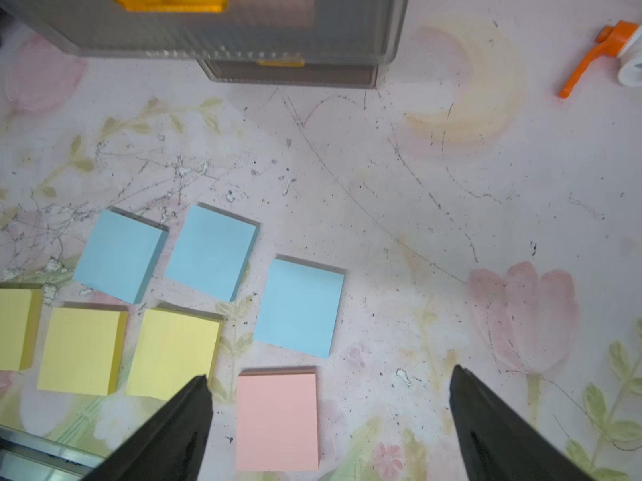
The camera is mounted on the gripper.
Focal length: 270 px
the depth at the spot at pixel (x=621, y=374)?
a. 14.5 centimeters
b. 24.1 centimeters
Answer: b
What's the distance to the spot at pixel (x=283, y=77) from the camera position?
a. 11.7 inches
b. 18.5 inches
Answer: a
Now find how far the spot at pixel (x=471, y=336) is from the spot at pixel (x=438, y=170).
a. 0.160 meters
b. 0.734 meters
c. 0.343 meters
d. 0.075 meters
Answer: a
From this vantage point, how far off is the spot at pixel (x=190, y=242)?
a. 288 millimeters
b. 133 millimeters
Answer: a
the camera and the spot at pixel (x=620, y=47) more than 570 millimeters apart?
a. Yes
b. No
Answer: b
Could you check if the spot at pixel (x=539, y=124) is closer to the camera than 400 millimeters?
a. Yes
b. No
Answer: a
